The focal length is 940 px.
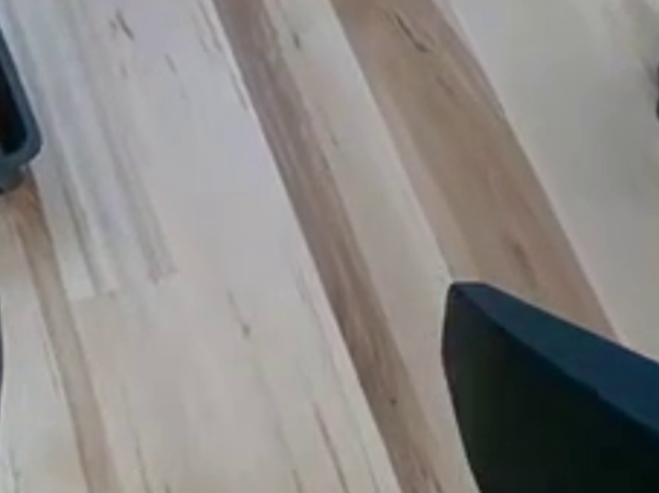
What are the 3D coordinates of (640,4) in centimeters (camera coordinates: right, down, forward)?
(11.9, -9.5, 38.7)

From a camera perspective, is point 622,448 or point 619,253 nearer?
point 622,448

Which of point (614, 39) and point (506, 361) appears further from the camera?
point (614, 39)

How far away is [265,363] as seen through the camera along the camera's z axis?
334mm

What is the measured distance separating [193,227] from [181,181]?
1.9 cm

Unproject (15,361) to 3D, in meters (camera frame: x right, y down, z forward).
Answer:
(-0.111, 0.041, 0.325)

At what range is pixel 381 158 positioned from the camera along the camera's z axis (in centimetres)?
36.0

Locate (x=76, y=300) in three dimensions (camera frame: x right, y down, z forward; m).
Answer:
(-0.091, 0.020, 0.333)

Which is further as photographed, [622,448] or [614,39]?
[614,39]

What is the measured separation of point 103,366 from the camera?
328 mm

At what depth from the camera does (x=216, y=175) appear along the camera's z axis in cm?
35.2

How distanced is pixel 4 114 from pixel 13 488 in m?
0.130

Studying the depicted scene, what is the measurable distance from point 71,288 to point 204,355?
0.054 meters

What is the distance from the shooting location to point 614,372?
8.8cm

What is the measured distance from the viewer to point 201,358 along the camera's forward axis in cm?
33.3

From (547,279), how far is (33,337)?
0.183 meters

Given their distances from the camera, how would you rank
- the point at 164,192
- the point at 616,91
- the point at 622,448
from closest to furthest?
the point at 622,448 → the point at 164,192 → the point at 616,91

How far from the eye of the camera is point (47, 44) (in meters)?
0.360

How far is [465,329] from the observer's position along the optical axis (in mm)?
106

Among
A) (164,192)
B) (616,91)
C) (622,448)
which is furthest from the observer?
(616,91)

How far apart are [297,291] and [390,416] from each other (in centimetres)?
5.2

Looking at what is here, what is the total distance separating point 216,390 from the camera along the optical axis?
0.330 m

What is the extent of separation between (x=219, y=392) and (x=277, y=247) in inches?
2.21
